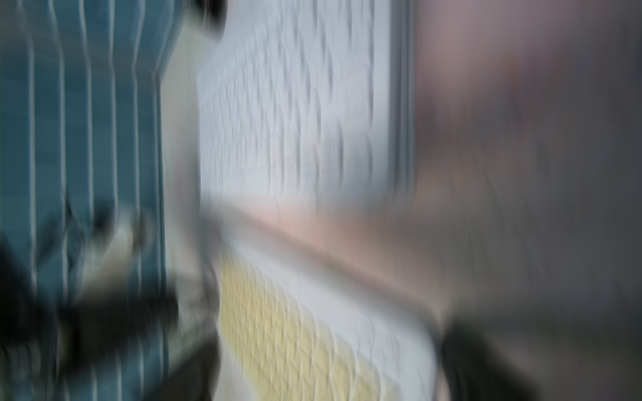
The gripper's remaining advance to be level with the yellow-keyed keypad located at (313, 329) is 39mm.
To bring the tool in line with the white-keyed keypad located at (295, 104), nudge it left.
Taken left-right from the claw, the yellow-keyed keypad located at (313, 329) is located 8mm left.
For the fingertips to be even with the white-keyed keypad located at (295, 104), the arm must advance 77mm.
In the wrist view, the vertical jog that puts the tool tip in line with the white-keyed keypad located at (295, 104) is 80mm up.
